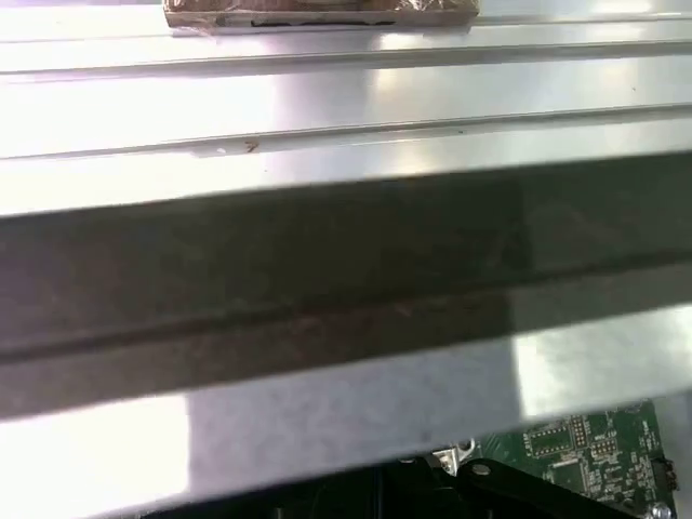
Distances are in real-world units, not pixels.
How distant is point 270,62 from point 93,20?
3.24 inches

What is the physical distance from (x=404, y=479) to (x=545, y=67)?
0.731ft

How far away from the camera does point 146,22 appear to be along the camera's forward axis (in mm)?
202

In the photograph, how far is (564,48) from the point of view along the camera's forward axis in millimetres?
236

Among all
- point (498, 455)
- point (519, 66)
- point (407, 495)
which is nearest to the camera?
point (407, 495)

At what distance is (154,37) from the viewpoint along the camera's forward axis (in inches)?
7.92

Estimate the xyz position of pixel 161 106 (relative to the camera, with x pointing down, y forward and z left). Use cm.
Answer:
(-7.4, 19.8, 8.6)

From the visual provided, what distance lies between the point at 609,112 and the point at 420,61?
12.8 centimetres

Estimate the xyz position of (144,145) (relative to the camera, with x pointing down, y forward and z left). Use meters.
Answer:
(-0.055, 0.196, 0.093)

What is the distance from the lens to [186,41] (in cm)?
20.4

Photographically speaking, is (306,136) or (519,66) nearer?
(306,136)

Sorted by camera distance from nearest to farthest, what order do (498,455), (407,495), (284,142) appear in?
(407,495), (498,455), (284,142)

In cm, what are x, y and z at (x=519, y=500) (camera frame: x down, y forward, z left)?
(6.8, 12.2, -5.0)

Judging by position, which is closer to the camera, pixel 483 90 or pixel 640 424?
pixel 640 424

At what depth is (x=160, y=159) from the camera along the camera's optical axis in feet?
0.684

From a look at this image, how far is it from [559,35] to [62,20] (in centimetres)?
25.3

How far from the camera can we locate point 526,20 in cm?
23.4

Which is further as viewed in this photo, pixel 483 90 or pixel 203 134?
pixel 483 90

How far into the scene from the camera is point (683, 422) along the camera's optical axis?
0.217 metres

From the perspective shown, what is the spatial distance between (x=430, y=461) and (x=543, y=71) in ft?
0.691

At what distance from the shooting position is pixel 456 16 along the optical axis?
0.225 m

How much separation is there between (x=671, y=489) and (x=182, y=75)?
298 mm

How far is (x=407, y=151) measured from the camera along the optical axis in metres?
0.254
